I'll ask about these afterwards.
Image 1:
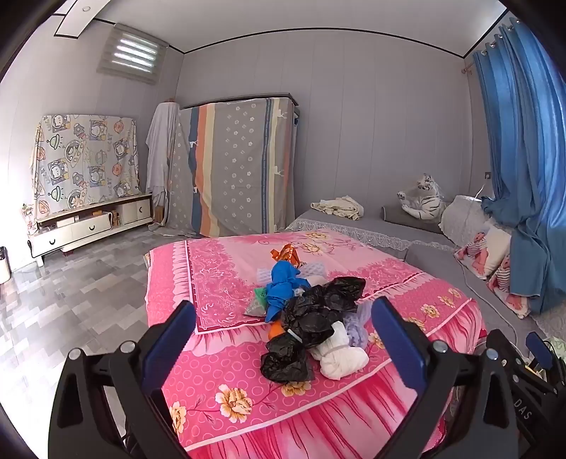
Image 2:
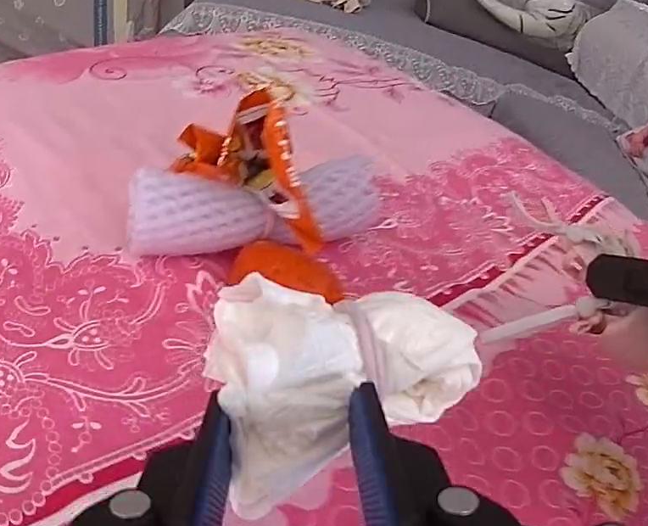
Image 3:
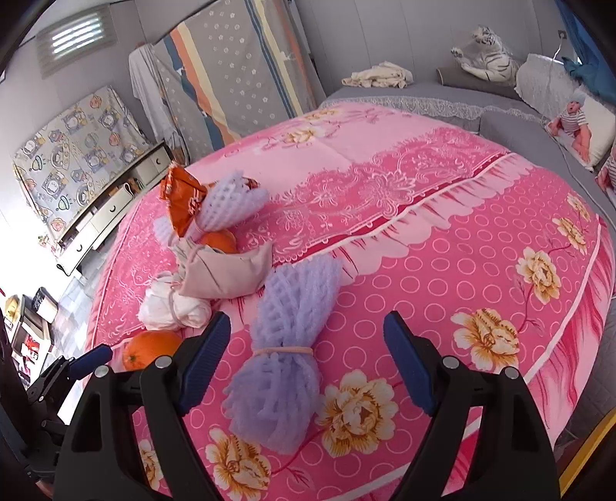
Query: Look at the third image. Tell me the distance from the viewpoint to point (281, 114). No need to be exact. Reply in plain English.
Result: Point (281, 114) is at a depth of 6 feet.
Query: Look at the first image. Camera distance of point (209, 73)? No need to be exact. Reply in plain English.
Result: Point (209, 73) sits 8 feet from the camera.
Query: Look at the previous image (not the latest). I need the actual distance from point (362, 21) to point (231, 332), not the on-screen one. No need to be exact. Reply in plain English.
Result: The estimated distance from point (231, 332) to point (362, 21) is 6 feet.
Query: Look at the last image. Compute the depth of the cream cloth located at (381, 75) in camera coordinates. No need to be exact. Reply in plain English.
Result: Along the camera's viewing axis, the cream cloth located at (381, 75) is 4 feet out.
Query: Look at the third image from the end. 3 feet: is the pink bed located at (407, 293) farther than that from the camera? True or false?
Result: false
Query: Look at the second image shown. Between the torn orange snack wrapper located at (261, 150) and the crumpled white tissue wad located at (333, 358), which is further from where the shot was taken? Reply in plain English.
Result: Comparing the torn orange snack wrapper located at (261, 150) and the crumpled white tissue wad located at (333, 358), the more distant object is the torn orange snack wrapper.
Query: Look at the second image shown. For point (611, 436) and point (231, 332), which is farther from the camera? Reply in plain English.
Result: Of the pair point (611, 436) and point (231, 332), the one farther out is point (611, 436).
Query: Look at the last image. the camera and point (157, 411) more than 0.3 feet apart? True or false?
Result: false
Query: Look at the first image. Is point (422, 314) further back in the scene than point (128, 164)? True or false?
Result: false
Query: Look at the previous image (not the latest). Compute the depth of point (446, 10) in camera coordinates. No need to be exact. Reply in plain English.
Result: Along the camera's viewing axis, point (446, 10) is 6 feet out.
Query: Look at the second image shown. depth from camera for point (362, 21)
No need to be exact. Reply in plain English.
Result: Point (362, 21) appears at a camera distance of 5 feet.
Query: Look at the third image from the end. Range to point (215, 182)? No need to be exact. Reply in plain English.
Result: Point (215, 182) is at a depth of 8 feet.
